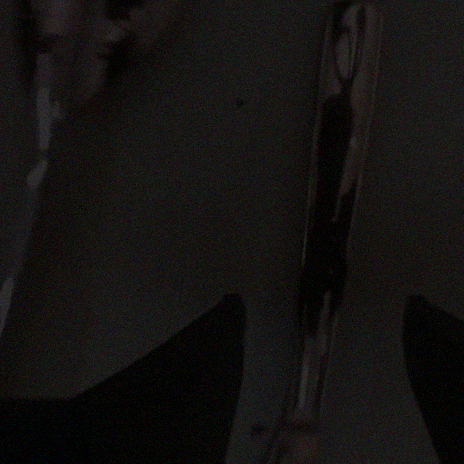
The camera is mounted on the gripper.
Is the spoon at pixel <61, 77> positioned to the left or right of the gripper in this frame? left
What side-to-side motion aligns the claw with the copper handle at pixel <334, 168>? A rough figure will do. right 3 mm
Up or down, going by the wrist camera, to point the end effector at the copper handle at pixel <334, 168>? up
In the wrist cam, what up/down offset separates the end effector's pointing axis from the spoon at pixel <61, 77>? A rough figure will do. up 56 mm
